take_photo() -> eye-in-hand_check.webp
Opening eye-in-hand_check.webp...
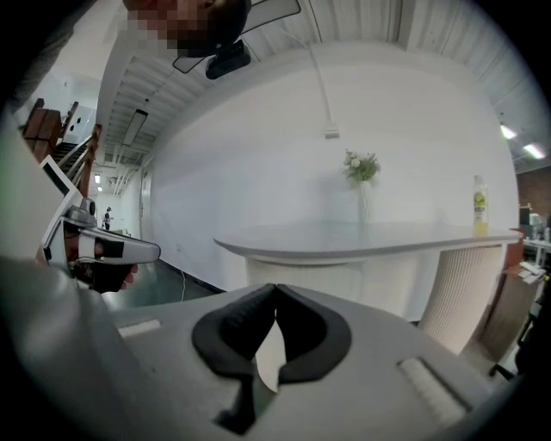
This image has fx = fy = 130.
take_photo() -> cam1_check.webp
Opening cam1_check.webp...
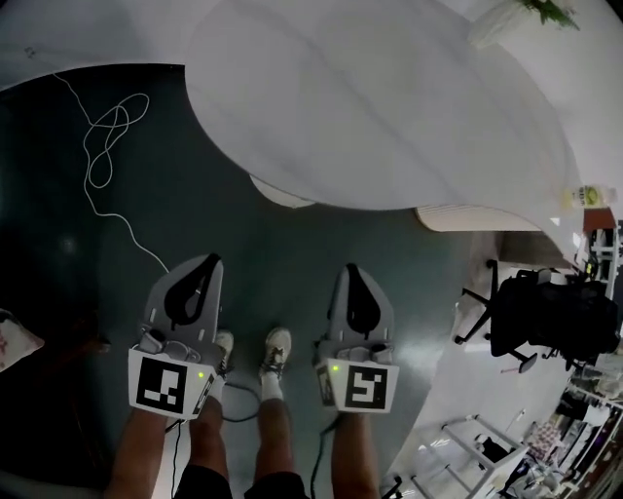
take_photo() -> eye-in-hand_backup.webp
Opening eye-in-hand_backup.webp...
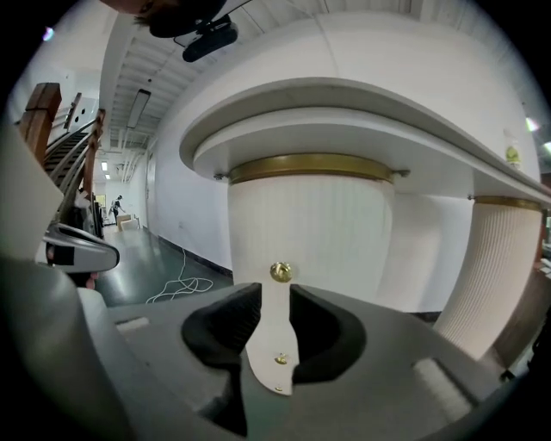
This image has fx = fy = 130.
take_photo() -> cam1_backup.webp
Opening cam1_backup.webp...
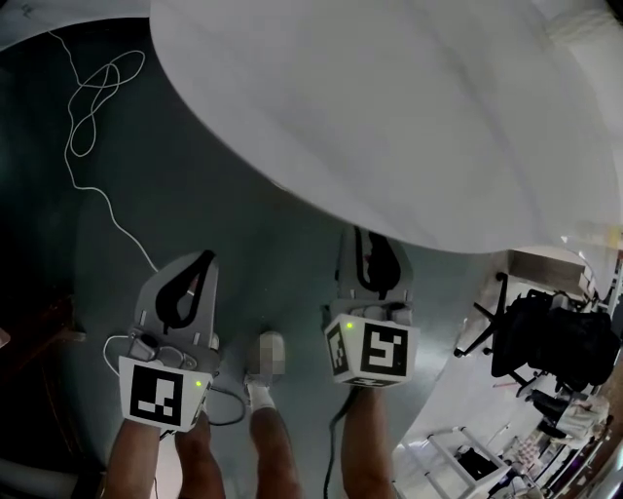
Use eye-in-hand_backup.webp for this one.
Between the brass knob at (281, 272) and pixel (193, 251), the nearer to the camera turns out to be the brass knob at (281, 272).
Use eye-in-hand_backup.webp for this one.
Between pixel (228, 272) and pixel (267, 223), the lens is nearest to pixel (267, 223).
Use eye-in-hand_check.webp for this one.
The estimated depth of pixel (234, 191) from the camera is 100.4 centimeters.
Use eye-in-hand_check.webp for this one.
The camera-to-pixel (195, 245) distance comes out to 126.1 centimeters.
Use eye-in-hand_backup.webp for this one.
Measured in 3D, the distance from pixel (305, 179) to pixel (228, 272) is 116.3 centimeters.
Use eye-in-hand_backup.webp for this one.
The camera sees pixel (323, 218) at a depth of 14.3 centimeters.
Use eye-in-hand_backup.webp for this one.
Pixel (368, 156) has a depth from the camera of 12.5 centimeters.
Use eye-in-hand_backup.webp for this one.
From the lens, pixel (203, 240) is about 119.8 centimeters away.
